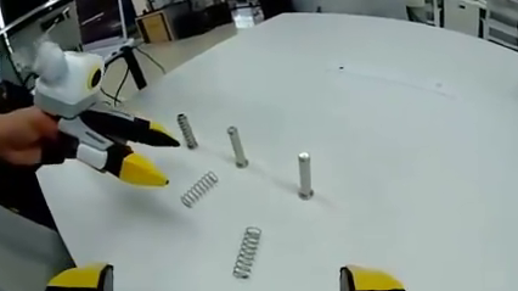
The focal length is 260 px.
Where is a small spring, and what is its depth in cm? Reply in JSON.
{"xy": [204, 184], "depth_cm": 33.3}
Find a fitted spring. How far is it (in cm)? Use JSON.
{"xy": [251, 241], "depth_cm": 25.1}
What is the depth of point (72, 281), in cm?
7.2
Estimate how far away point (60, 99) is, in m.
0.224
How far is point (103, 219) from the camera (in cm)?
33.2
